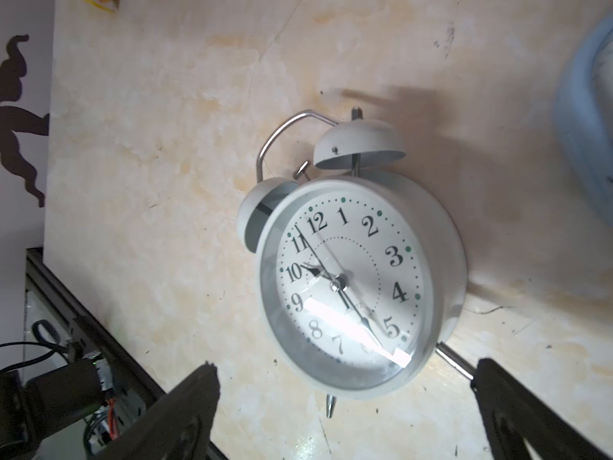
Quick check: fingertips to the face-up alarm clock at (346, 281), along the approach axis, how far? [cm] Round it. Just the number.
5

